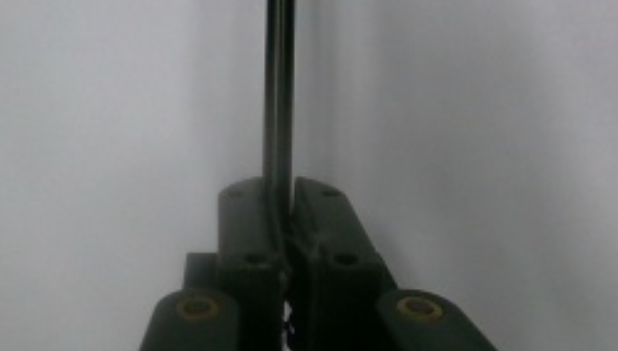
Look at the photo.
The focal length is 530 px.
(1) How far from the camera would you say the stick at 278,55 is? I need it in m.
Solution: approximately 0.098 m
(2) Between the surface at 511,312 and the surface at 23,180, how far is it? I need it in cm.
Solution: approximately 12.9 cm
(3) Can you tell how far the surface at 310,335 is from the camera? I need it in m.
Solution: approximately 0.079 m
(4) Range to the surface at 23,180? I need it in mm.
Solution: approximately 126 mm
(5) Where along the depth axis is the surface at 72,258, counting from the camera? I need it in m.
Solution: approximately 0.128 m
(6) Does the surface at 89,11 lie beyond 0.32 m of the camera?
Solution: no
